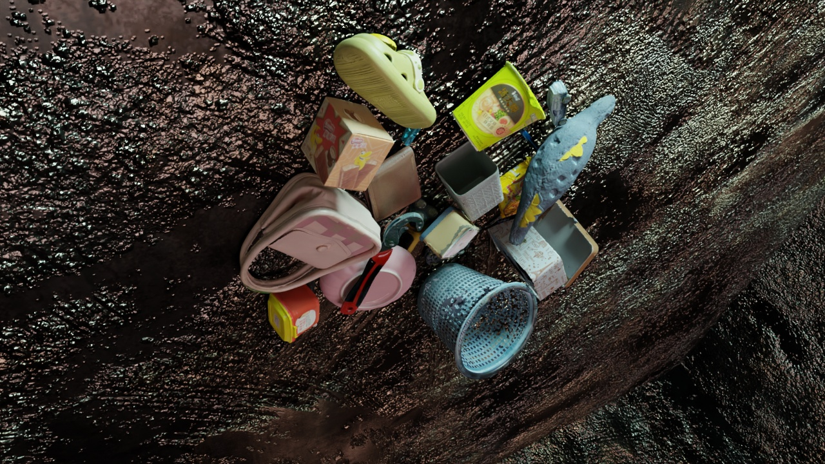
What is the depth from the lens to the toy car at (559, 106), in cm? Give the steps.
Edges: (560, 80), (555, 127)
Real span across the view ≈ 8.6 cm
Span in pixels = √((560 − 555)² + (127 − 80)²) = 47 px
Focal length ≈ 590 px
Depth = focal length × real span ÷ span in pixels = 590 × 8.6 ÷ 47 = 108.0 cm
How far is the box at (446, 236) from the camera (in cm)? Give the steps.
Edges: (465, 217), (432, 252)
Real span across the view ≈ 9.1 cm
Span in pixels = √((465 − 432)² + (252 − 217)²) = 48 px
Depth = focal length × real span ÷ span in pixels = 590 × 9.1 ÷ 48 = 111.9 cm
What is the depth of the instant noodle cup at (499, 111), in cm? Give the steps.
Edges: (463, 131), (529, 87)
Real span across the view ≈ 13.0 cm
Span in pixels = √((529 − 463)² + (131 − 87)²) = 79 px
Depth = focal length × real span ÷ span in pixels = 590 × 13.0 ÷ 79 = 97.1 cm
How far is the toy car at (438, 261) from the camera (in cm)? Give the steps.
Edges: (425, 253), (465, 251)
Real span across the view ≈ 8.6 cm
Span in pixels = √((465 − 425)² + (253 − 251)²) = 40 px
Depth = focal length × real span ÷ span in pixels = 590 × 8.6 ÷ 40 = 126.8 cm
